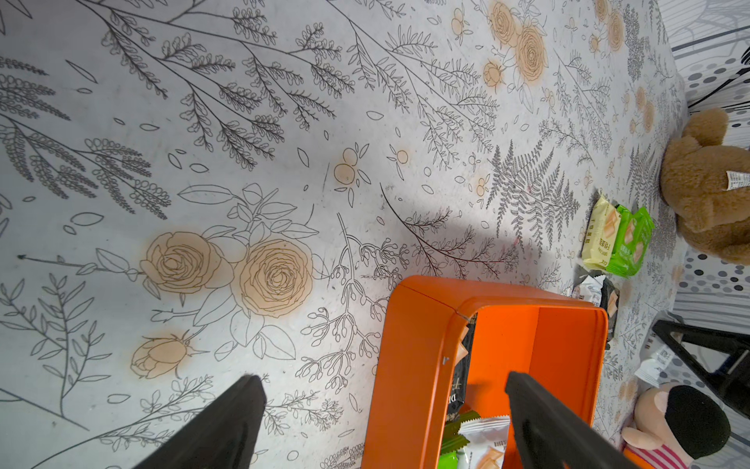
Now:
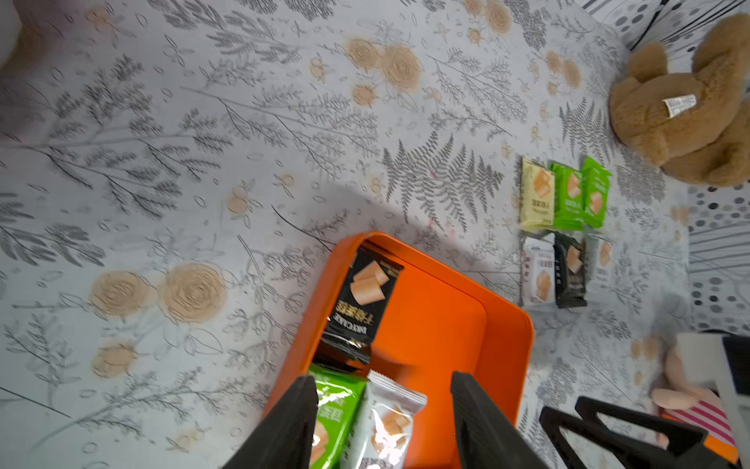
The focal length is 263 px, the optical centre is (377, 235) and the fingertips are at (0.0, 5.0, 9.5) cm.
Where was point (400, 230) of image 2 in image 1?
[490, 243]
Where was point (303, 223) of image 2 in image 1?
[407, 215]
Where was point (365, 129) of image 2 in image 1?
[485, 117]
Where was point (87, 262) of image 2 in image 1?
[143, 209]
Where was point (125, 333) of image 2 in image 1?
[182, 321]
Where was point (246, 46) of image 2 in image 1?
out of view
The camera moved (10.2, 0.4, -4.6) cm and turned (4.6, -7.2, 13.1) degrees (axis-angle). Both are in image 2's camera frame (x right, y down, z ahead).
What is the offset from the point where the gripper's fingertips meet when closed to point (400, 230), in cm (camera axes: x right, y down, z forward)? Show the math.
Match in image 1: (490, 243)
Lens distortion: small
Without the rotation = (490, 243) rotated by (-4.6, 7.2, -13.1) degrees = (533, 234)
Disparity in x = 533 − 400 = 133 px
Pixels from centre = 533 − 377 = 156 px
Depth = (focal length × move right − pixels from centre × move ahead) ÷ disparity = (263 × 10.2 − 156 × (-4.6)) ÷ 133 = (2682.6 − (-717.6)) ÷ 133 = 3400.2 ÷ 133 = 25.6 cm
Right of the camera = (x − centre x) × depth ÷ focal length = (400 − 377) × 25.6 ÷ 263 = 2.2 cm
Down from the camera = (y − centre y) × depth ÷ focal length = (230 − 235) × 25.6 ÷ 263 = -0.5 cm
From the fingertips = (right, down, depth) − fingertips = (2.2, -0.5, 25.6) − (0.0, 5.0, 9.5) = (2.2, -5.5, 16.1) cm
If I closed now, would that point be between the fingertips? no
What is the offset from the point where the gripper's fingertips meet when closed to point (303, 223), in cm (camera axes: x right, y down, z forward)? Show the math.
Match in image 1: (407, 215)
Lens distortion: small
Without the rotation = (407, 215) rotated by (-4.6, 7.2, -13.1) degrees = (438, 226)
Disparity in x = 438 − 303 = 135 px
Pixels from centre = 438 − 377 = 61 px
Depth = (focal length × move right − pixels from centre × move ahead) ÷ disparity = (263 × 10.2 − 61 × (-4.6)) ÷ 135 = (2682.6 − (-280.6)) ÷ 135 = 2963.2 ÷ 135 = 21.9 cm
Right of the camera = (x − centre x) × depth ÷ focal length = (303 − 377) × 21.9 ÷ 263 = -6.2 cm
Down from the camera = (y − centre y) × depth ÷ focal length = (223 − 235) × 21.9 ÷ 263 = -1.0 cm
From the fingertips = (right, down, depth) − fingertips = (-6.2, -1.0, 21.9) − (0.0, 5.0, 9.5) = (-6.2, -6.0, 12.4) cm
If I closed now, would that point be between the fingertips? no
